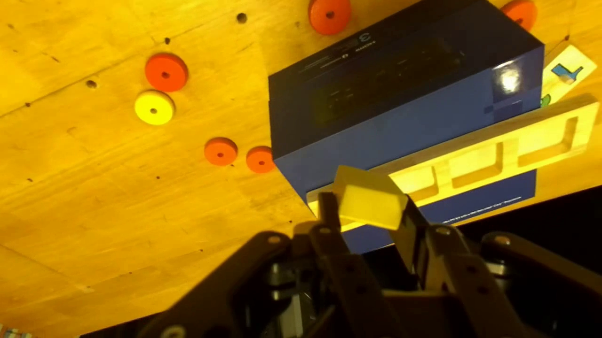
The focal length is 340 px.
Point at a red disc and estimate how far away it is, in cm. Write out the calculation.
Location: (166, 71)
Edge pixels: (145, 72), (187, 72)
Size in pixels = 187 - 145 = 42 px
True size ≈ 3.8 cm
Distance from the camera = focal length * true size / size in pixels = 340 * 3.8 / 42 = 30.8 cm
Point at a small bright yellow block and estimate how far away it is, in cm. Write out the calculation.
Location: (373, 201)
Edge pixels: (332, 191), (405, 207)
Size in pixels = sqrt((405 - 332)^2 + (207 - 191)^2) = 75 px
True size ≈ 3.4 cm
Distance from the camera = focal length * true size / size in pixels = 340 * 3.4 / 75 = 15.4 cm
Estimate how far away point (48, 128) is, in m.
0.362
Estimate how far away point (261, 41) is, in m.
0.319
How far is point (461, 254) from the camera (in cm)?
10.6
